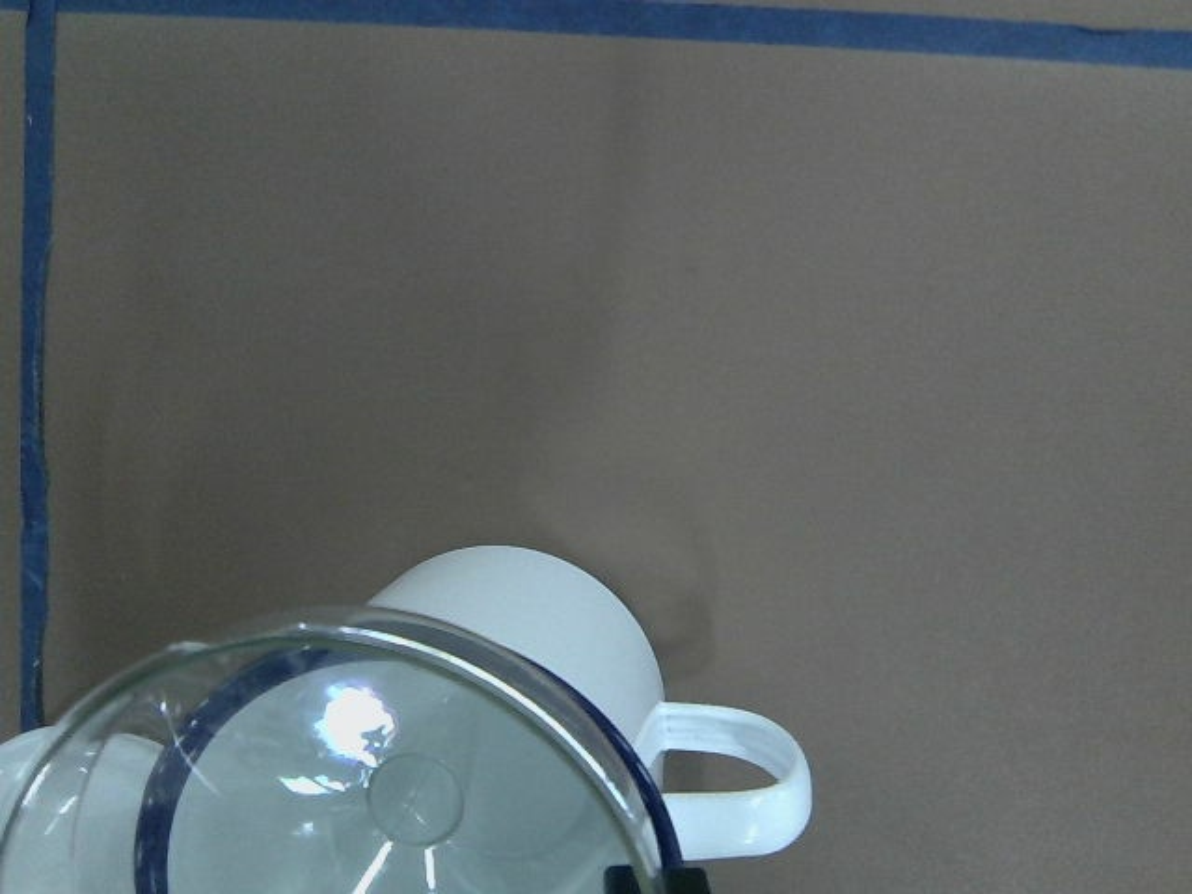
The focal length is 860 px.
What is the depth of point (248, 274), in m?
0.258
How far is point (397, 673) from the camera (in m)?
0.175
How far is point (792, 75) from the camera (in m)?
0.234
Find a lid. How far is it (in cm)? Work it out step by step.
Pixel: (216, 796)
Edges: (47, 751), (632, 751)
Apparent size = 632 - 47 = 585 px
True size ≈ 12.6 cm
Depth = focal length × true size / apparent size = 860 × 12.6 / 585 = 18.5 cm
